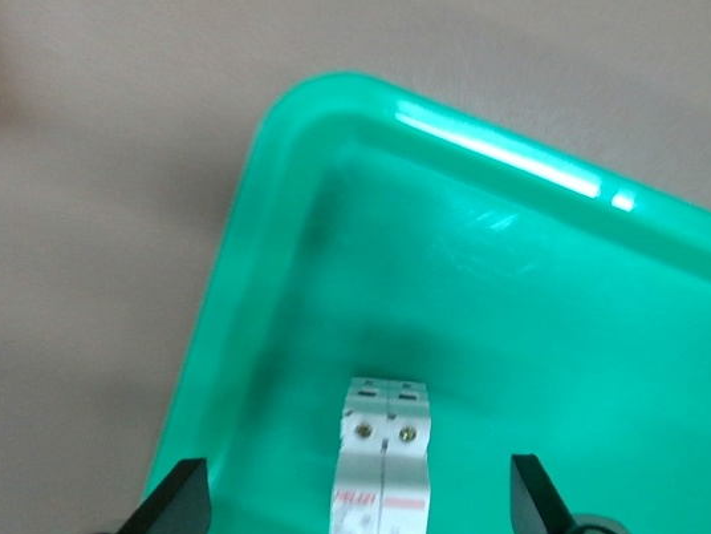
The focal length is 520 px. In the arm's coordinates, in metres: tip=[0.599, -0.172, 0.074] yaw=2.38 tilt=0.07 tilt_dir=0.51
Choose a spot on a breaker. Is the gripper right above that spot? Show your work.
Breaker: at (384, 490)
Going straight down, the gripper lands at: (367, 406)
Gap right in the image ~ 0.007 m
Gap up in the image ~ -0.021 m
Image right, in the arm's axes = (cos(yaw), sin(yaw)) = (cos(2.38), sin(2.38)) = (-0.724, 0.690)
Image up, in the arm's axes = (-sin(yaw), cos(yaw)) = (-0.690, -0.724)
Move = gap right * image right + gap up * image up = 0.007 * (-0.724, 0.690) + (-0.021) * (-0.690, -0.724) = (0.009, 0.020) m
Target = tip + move = (0.599, -0.172) + (0.009, 0.020) = (0.608, -0.152) m
Length of the move = sqrt(0.009**2 + 0.020**2) = 0.022 m
Lined up (within 0.02 m)? 0.022 >= 0.02, so no
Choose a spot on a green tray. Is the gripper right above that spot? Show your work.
Green tray: at (602, 357)
Going straight down, the gripper lands at: (367, 406)
Gap right in the image ~ 0.108 m
Gap up in the image ~ 0.006 m
Image right, in the arm's axes = (cos(yaw), sin(yaw)) = (cos(2.38), sin(2.38)) = (-0.724, 0.690)
Image up, in the arm's axes = (-sin(yaw), cos(yaw)) = (-0.690, -0.724)
Move = gap right * image right + gap up * image up = 0.108 * (-0.724, 0.690) + 0.006 * (-0.690, -0.724) = (-0.082, 0.070) m
Target = tip + move = (0.599, -0.172) + (-0.082, 0.070) = (0.517, -0.102) m
Length of the move = sqrt((-0.082)**2 + 0.070**2) = 0.108 m
Lined up (within 0.02 m)? 0.108 >= 0.02, so no
